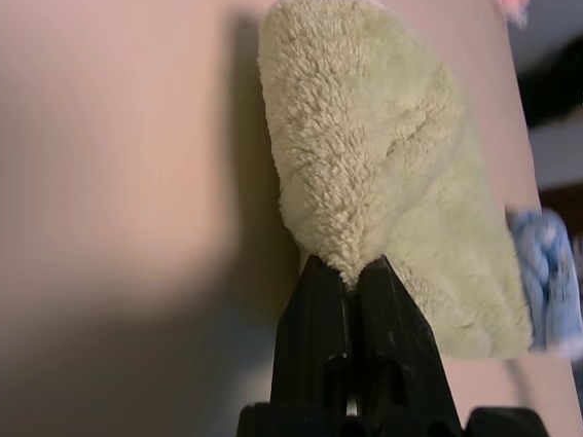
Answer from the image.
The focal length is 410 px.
camera depth of the surface at (x=470, y=27): 47.0 centimetres
the surface at (x=135, y=222) z distance from camera: 9.9 centimetres
deeper of the surface at (x=34, y=153) and the surface at (x=342, y=199): The surface at (x=342, y=199)
